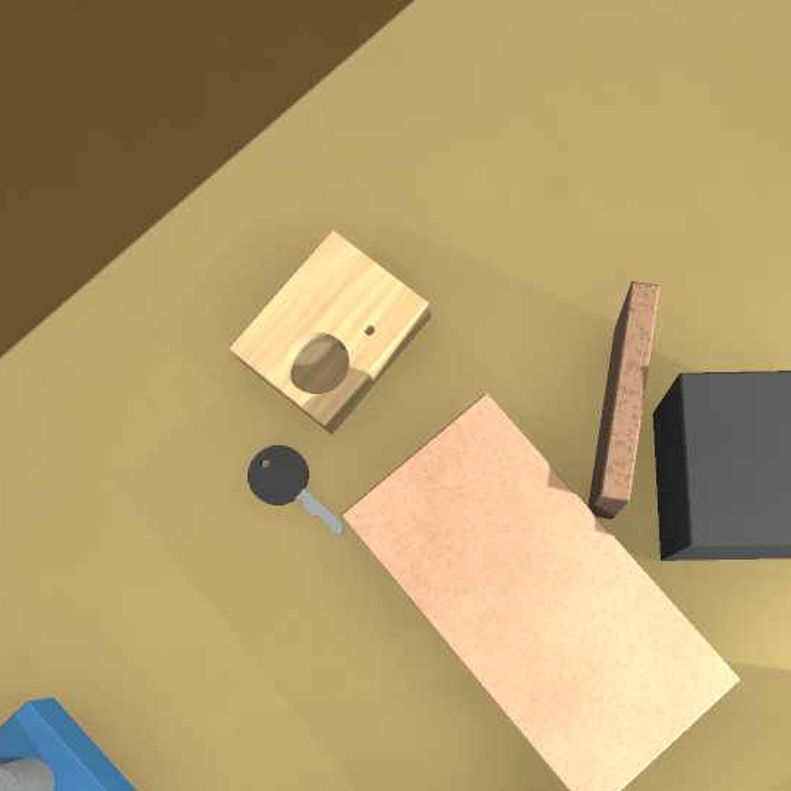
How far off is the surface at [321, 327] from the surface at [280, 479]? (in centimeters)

6.8

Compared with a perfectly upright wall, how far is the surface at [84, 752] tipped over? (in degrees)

0

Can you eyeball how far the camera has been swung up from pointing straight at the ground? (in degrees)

14

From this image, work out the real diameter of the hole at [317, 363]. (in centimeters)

2.7

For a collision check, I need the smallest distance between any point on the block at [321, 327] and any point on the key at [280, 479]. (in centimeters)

1.5

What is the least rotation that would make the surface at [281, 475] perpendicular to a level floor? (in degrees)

90

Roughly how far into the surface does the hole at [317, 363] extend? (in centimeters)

1.6

